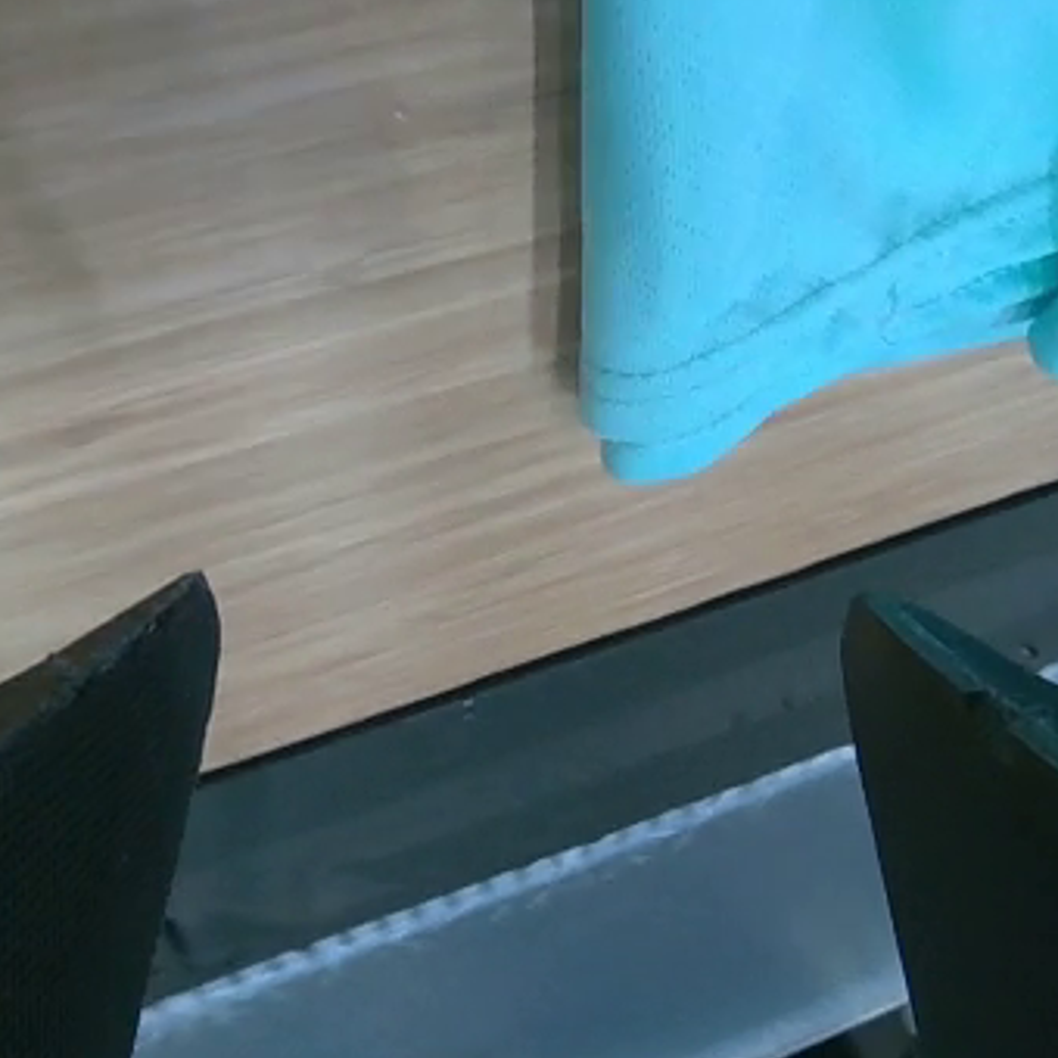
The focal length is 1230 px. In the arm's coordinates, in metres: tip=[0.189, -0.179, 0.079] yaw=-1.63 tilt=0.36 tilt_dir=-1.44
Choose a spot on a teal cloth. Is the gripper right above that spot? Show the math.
Teal cloth: at (1043, 20)
Spot straight below the gripper: (399, 298)
Error right in the picture ~ 0.106 m
Error up in the picture ~ 0.029 m
Picture right, in the arm's axes = (cos(yaw), sin(yaw)) = (cos(-1.63), sin(-1.63)) = (-0.059, -0.998)
Picture up, in the arm's axes = (-sin(yaw), cos(yaw)) = (0.998, -0.059)
Move = error right * picture right + error up * picture up = 0.106 * (-0.059, -0.998) + 0.029 * (0.998, -0.059) = (0.023, -0.107) m
New position = tip + move = (0.189, -0.179) + (0.023, -0.107) = (0.212, -0.286) m
Distance to move = sqrt(0.023**2 + (-0.107)**2) = 0.109 m
Lined up (within 0.02 m)? 0.109 >= 0.02, so no
